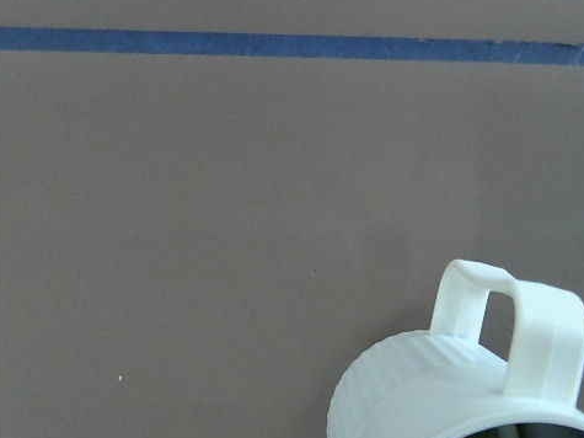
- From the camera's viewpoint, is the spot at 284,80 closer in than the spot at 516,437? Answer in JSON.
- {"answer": false}
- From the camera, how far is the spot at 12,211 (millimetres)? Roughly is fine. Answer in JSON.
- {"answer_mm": 245}
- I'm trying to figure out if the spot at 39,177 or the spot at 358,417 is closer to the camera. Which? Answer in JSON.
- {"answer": "spot at 358,417"}
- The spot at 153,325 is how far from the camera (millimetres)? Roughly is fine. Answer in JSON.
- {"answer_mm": 242}
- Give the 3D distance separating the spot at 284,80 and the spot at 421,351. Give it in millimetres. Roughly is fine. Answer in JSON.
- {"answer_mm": 127}
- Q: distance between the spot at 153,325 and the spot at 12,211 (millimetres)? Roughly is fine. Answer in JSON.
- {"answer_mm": 76}
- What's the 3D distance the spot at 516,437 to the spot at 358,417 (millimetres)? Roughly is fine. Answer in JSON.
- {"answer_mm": 64}
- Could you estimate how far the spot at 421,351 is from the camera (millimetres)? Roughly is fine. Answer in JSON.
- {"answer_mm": 220}
